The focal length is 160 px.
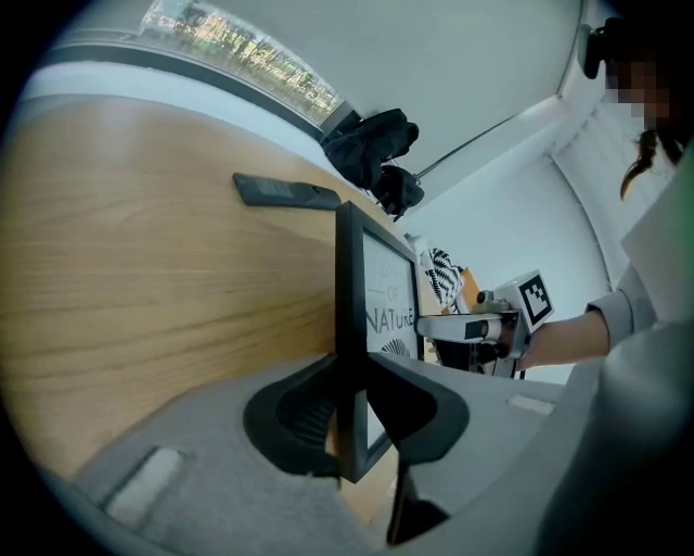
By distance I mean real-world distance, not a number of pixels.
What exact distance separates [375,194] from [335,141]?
1.464 ft

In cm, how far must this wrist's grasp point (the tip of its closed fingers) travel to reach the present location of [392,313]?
4.4

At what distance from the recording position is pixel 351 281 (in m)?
0.100

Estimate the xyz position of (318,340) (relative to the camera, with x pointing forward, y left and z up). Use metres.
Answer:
(0.137, 0.027, -0.057)

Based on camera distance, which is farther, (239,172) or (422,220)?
(422,220)

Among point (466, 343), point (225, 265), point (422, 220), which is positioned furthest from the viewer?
point (422, 220)

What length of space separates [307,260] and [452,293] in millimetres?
1227

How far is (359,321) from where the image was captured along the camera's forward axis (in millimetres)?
100

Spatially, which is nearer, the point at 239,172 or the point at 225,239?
the point at 225,239

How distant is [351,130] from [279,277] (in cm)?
81.2

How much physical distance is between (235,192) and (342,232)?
0.125 meters

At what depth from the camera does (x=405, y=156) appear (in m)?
0.980

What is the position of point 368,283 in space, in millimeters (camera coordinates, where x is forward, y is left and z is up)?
(119, -14, -6)

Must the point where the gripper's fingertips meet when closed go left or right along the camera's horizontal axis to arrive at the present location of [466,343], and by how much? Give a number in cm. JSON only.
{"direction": "right", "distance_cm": 15.8}

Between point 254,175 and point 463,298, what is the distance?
2.026 m

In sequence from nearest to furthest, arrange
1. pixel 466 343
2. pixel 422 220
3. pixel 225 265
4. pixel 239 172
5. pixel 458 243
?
pixel 225 265 < pixel 239 172 < pixel 466 343 < pixel 422 220 < pixel 458 243

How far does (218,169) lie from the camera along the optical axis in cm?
12.7

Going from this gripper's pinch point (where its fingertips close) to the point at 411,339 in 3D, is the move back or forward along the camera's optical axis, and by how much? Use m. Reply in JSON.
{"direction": "forward", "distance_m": 0.048}

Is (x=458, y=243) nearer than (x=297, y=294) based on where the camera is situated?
No

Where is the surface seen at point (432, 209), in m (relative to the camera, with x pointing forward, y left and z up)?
(1.448, -0.820, 0.653)

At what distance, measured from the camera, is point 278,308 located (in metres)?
0.122

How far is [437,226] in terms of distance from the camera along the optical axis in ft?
7.072

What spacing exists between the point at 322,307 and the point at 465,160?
168.5cm

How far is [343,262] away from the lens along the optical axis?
104mm

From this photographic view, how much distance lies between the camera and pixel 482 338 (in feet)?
0.488

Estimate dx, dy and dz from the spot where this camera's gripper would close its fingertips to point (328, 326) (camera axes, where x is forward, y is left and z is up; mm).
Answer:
(43, 28, 4)

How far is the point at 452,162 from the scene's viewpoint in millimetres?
1110
